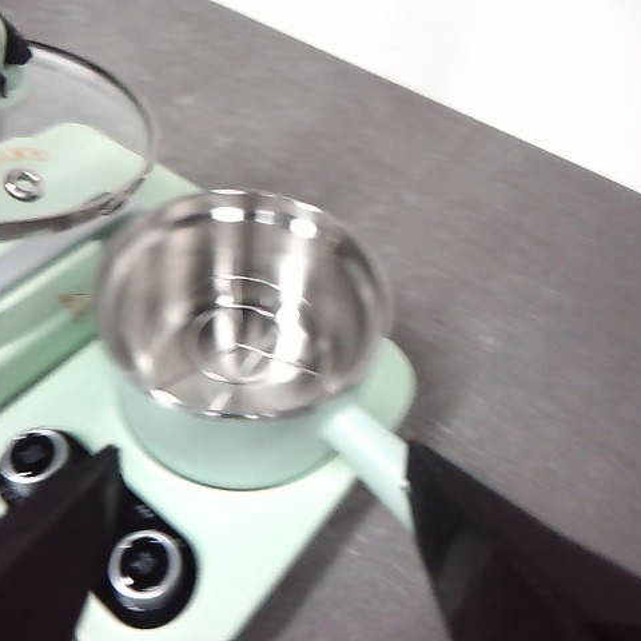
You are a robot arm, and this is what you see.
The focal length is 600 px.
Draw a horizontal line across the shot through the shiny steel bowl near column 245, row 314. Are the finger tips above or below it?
Below
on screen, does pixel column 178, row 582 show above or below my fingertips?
Below
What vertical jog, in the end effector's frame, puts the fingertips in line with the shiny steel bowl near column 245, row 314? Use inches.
2.5 inches down
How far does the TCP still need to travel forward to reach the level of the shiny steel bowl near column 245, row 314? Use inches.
Roughly 9.9 inches
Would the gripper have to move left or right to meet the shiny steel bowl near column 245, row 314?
Left
